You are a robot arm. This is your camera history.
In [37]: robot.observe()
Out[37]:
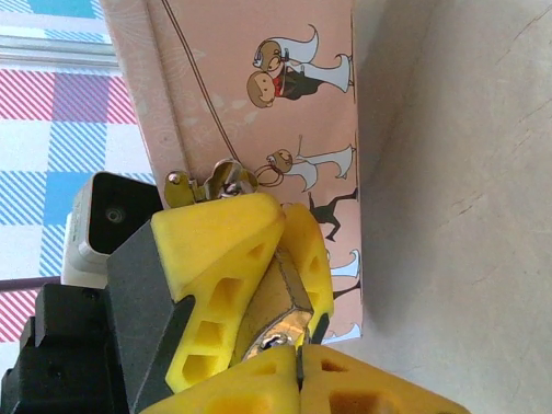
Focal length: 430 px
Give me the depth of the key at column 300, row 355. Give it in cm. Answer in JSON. {"answer_cm": 8.4}
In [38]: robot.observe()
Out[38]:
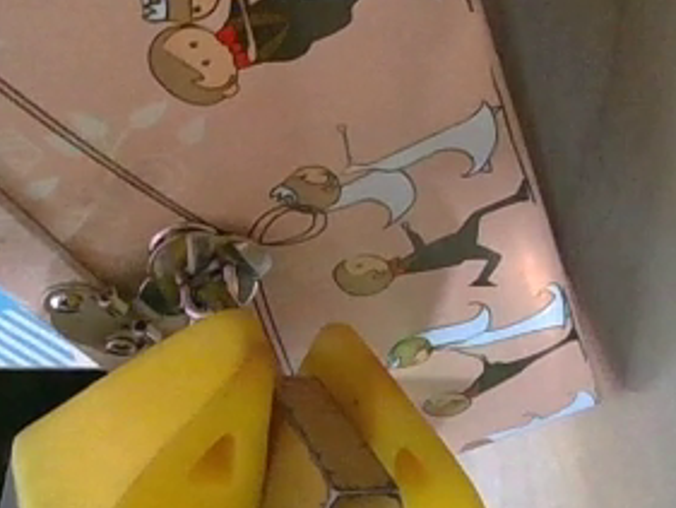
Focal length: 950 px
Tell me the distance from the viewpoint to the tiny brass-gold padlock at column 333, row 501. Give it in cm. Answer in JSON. {"answer_cm": 9.3}
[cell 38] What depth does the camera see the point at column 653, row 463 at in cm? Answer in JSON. {"answer_cm": 22.2}
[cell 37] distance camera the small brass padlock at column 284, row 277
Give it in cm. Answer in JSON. {"answer_cm": 12.7}
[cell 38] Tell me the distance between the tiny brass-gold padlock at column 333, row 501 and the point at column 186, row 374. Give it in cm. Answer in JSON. {"answer_cm": 2.4}
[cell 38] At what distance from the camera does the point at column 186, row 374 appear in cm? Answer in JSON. {"answer_cm": 10.7}
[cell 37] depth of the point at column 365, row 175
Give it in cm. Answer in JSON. {"answer_cm": 26.2}
